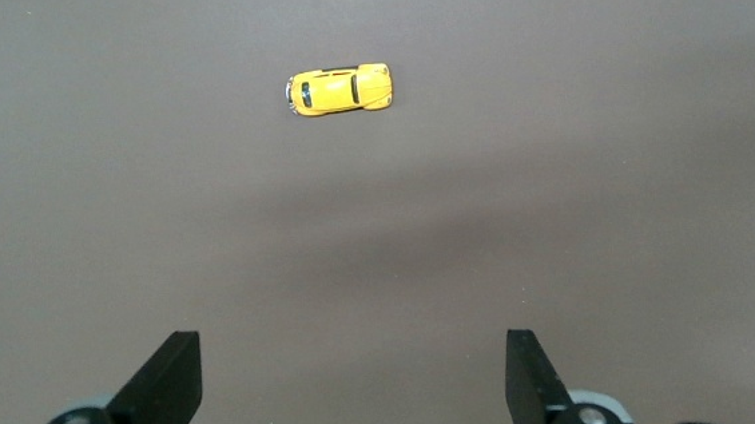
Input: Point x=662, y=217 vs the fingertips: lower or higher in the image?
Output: Higher
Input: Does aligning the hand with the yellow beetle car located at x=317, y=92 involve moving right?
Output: No
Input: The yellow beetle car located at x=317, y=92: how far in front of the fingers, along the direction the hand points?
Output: 0.374 m
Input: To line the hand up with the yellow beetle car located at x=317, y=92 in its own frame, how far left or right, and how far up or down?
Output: Left: 0.062 m; up: 0.080 m
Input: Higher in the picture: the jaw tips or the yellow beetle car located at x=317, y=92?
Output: The yellow beetle car located at x=317, y=92
